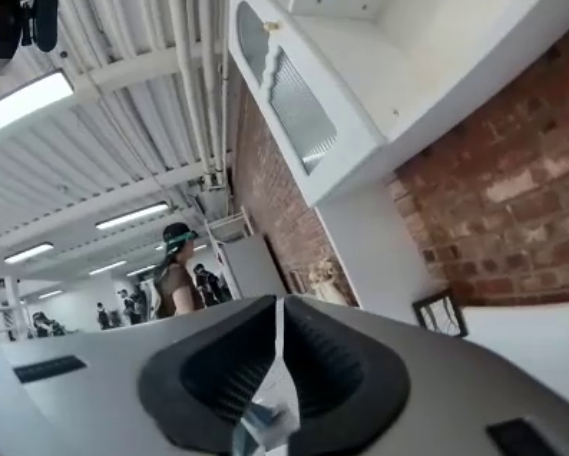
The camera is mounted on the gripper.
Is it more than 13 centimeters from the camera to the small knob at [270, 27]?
yep
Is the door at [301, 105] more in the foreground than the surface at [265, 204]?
yep
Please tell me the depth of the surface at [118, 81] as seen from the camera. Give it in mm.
~1108 millimeters
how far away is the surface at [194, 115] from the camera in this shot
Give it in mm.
~1606 millimeters
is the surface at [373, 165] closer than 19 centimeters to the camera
nope
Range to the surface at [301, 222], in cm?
~154.6 centimeters
